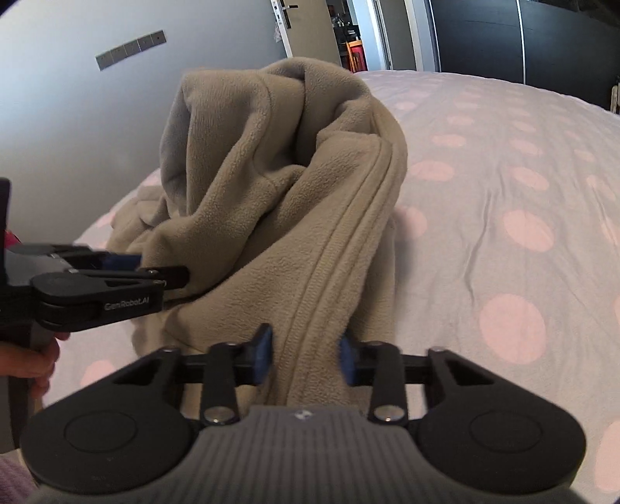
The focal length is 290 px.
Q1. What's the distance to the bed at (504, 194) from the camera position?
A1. around 0.371 m

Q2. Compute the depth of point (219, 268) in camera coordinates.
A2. around 0.247 m

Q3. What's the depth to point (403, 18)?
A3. around 2.564 m

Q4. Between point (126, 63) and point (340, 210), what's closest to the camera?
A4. point (340, 210)

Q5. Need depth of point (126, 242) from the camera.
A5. around 0.390 m

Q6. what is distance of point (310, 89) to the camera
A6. around 0.255 m

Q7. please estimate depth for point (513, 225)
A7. around 0.324 m

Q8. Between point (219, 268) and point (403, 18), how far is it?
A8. around 4.044 m

